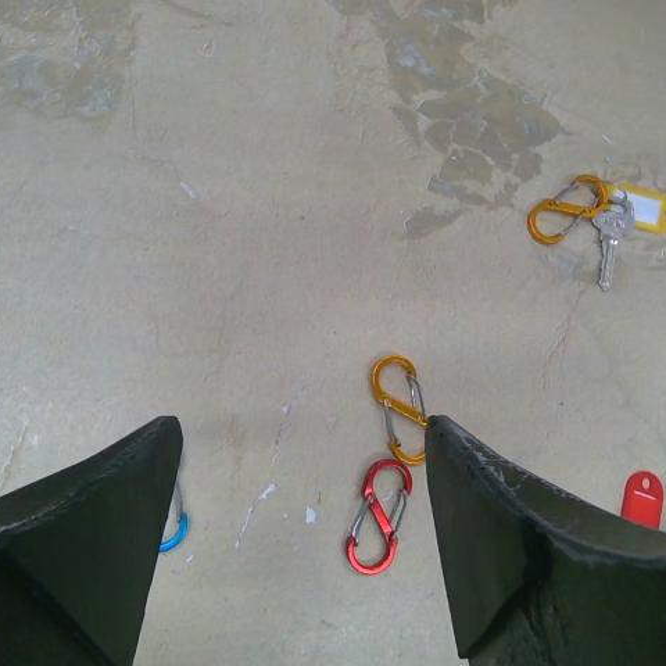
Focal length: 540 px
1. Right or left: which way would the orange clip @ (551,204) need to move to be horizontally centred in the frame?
left
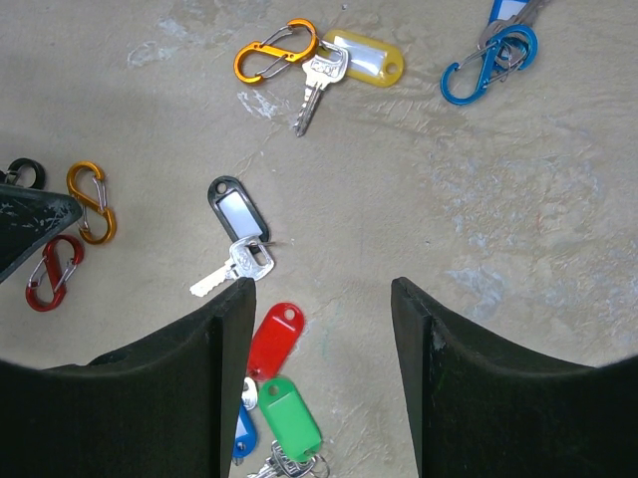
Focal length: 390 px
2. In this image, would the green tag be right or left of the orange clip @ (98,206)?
right
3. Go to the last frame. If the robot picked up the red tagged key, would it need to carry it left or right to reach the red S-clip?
left
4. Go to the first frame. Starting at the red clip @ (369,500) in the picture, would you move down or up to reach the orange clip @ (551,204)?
up
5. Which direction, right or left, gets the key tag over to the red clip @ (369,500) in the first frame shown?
left
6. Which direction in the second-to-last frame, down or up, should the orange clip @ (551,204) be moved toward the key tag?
down
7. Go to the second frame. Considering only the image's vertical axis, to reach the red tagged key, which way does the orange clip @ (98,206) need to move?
down
